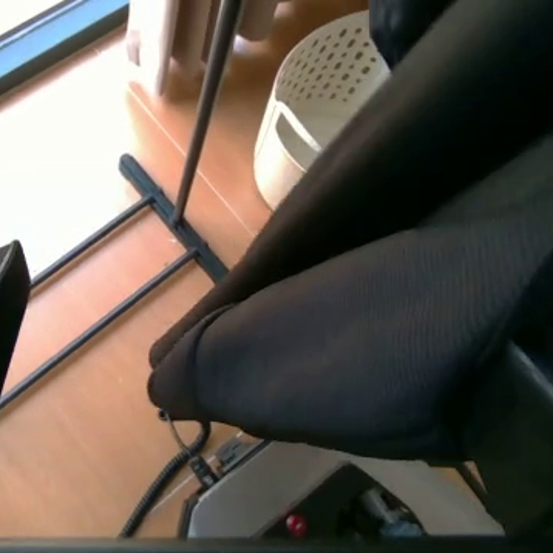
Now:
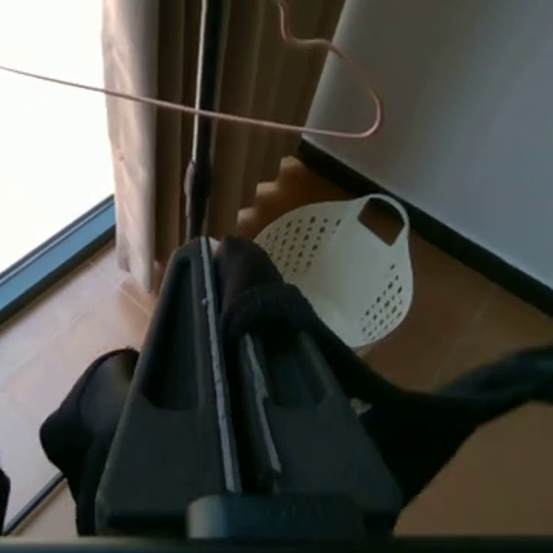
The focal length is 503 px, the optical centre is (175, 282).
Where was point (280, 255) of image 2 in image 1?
[320, 74]
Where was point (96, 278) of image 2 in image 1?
[101, 68]
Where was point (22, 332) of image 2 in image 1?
[8, 121]
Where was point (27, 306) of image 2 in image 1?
[15, 90]
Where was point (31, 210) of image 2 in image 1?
out of view
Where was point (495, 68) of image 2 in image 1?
out of view
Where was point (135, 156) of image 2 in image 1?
out of view
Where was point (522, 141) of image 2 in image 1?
out of view
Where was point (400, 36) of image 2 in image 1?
out of view
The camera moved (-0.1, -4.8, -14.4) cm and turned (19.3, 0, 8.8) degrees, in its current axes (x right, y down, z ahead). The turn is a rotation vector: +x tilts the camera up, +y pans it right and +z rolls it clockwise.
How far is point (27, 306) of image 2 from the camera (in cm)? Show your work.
Same point in image 1: (15, 90)
Lens distortion: small
Without the rotation = (15, 90) rotated by (-19.3, 0, -8.8) degrees = (11, 292)
Parallax in x = 11 - 27 = -16 px
Pixels from centre = 11 - 175 = -164 px
Depth = (focal length · move right - pixels from centre · move ahead) / parallax = (503 · (-0.1) - (-164) · (-14.4)) / (-16) = (-50.3 - 2361.6) / (-16) = -2411.9 / (-16) = 150.7 cm
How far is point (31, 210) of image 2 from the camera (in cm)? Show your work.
Same point in image 1: out of view, so can't triangulate
Estimated depth ≈ 146.1 cm
